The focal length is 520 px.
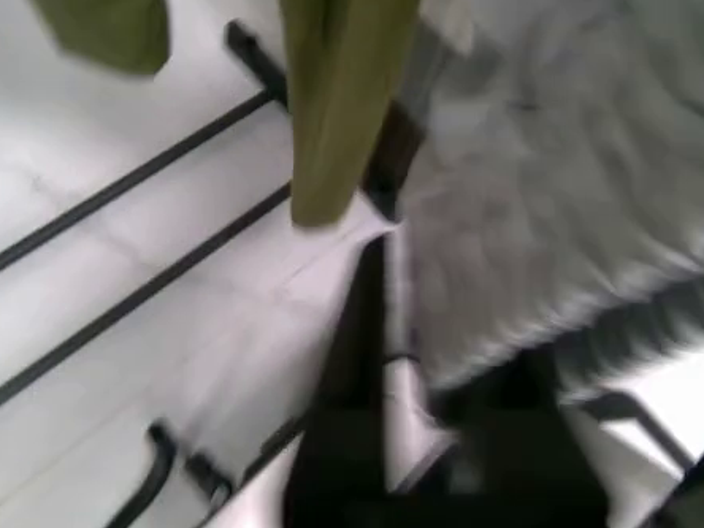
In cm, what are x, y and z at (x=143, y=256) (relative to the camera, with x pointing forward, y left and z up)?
(70.5, 28.2, 1.1)

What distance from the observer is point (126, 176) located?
2.394ft

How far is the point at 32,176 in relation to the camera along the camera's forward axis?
0.713m

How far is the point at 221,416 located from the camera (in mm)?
670

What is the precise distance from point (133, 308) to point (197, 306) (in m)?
0.080

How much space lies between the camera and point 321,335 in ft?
2.408

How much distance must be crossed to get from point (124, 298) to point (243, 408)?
0.212 metres

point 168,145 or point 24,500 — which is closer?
point 24,500

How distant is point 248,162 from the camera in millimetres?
775

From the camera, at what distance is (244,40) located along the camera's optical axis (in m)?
0.805

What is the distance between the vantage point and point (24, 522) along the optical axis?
1.964ft

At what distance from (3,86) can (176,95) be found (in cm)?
23.6

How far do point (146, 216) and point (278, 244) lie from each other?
0.185 meters

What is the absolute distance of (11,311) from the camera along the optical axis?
655mm

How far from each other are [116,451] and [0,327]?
211mm

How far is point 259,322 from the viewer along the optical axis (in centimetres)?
71.3

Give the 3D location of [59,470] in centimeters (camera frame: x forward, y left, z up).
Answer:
(61.9, 34.7, -24.5)

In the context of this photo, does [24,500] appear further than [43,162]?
No

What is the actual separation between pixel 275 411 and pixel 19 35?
0.665 meters

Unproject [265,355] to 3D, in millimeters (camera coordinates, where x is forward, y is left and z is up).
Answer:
(703, 116, -124)
